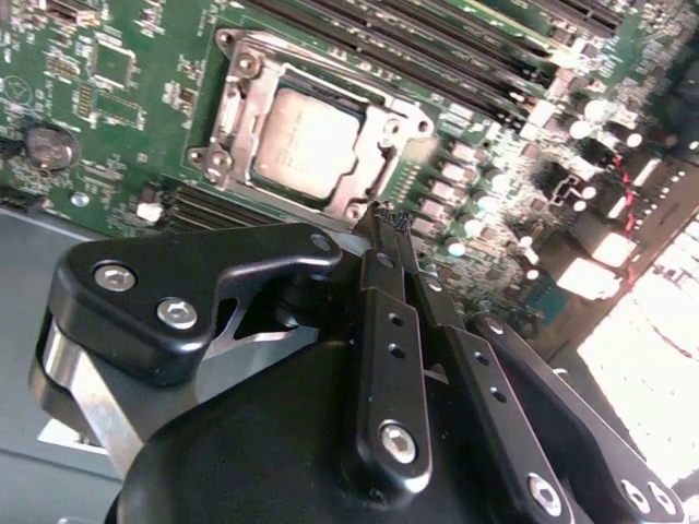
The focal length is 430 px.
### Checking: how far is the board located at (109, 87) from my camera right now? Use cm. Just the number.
19.6

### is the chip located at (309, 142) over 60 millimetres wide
no

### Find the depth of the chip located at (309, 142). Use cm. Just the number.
19.8

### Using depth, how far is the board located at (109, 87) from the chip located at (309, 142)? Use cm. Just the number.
9.5

